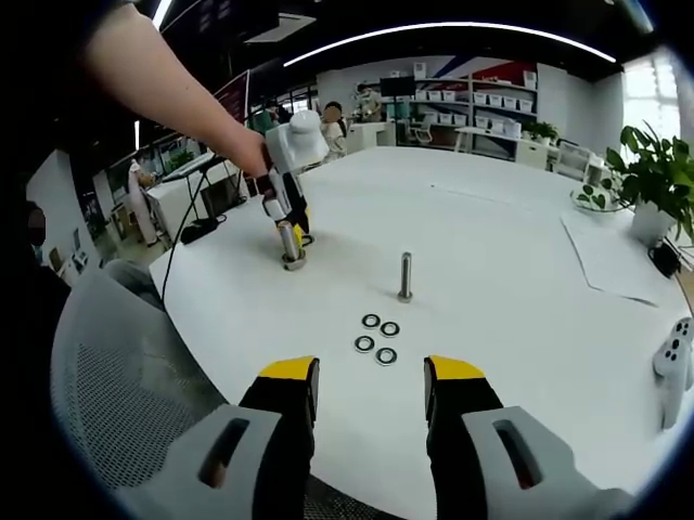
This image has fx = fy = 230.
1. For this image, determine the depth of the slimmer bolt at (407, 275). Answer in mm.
Approx. 230 mm
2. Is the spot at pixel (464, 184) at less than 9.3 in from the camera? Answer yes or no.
No
